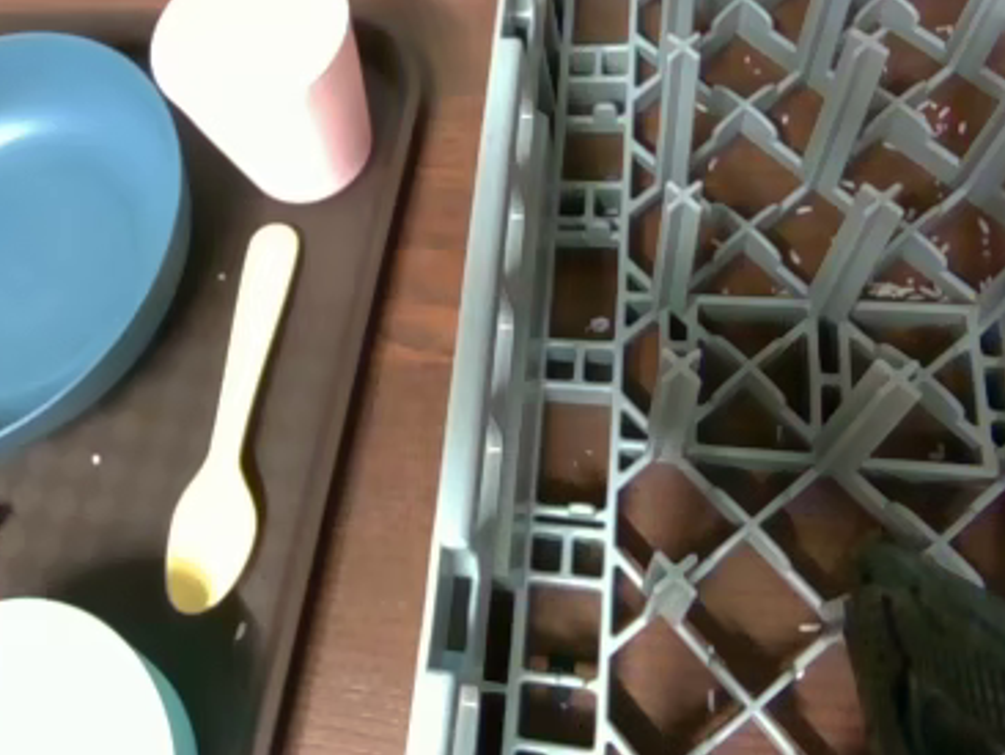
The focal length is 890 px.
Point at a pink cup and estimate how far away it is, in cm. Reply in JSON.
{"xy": [253, 59], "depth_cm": 33.0}
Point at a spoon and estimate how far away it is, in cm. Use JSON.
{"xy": [212, 536], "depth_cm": 33.1}
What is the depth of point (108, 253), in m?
0.40
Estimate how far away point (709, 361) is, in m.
0.31
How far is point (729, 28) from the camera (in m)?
0.37
